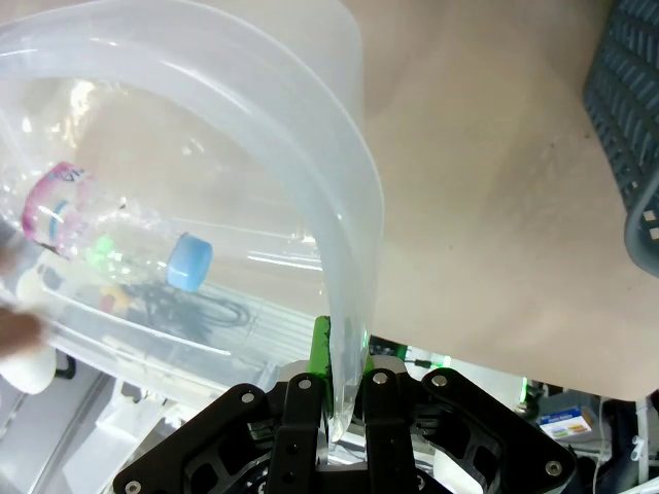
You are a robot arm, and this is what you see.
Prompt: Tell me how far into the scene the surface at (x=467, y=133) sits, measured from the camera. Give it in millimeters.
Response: About 226 millimeters from the camera.

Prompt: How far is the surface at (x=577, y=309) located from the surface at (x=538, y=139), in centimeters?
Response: About 17.9 centimeters apart.

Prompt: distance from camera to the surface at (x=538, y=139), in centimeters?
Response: 21.0 centimeters, roughly.

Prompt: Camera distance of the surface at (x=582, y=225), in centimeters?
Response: Around 23.9 centimeters.

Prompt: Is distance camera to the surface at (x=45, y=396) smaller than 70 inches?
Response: No.

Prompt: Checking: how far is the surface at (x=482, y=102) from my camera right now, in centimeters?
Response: That's 20.8 centimeters.

